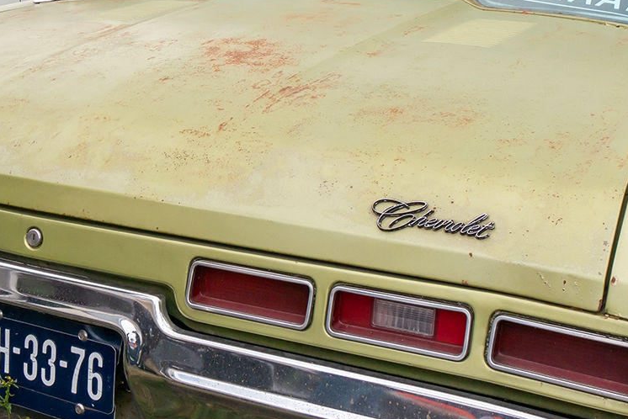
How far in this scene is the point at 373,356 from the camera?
5.08 ft

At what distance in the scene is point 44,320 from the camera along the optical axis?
1.78m

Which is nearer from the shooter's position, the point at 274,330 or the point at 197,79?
the point at 274,330

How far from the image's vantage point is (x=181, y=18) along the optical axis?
97.9 inches

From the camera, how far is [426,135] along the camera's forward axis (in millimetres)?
1685

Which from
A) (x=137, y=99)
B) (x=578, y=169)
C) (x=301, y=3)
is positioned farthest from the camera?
(x=301, y=3)

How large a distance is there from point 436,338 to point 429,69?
692mm

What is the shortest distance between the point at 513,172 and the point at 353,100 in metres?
0.38

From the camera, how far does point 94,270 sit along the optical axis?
1.70 m

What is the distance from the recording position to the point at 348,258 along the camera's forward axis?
5.06 feet

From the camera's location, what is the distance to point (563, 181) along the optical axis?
155 centimetres

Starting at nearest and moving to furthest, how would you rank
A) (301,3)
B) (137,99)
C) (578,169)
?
(578,169), (137,99), (301,3)

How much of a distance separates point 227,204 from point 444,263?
369 mm

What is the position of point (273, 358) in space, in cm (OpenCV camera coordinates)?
(-7, 24, 160)

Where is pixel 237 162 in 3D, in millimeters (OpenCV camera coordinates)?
(-130, -80, 1660)

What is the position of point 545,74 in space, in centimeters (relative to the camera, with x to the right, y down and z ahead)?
(46, -27, 200)

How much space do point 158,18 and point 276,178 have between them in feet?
3.49

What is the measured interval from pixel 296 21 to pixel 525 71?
0.63 meters

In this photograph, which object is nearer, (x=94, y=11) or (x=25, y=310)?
(x=25, y=310)

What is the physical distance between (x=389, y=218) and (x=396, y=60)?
62cm

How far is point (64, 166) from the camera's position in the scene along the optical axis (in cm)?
172

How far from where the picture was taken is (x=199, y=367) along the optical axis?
164 cm

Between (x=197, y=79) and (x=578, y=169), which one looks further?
(x=197, y=79)
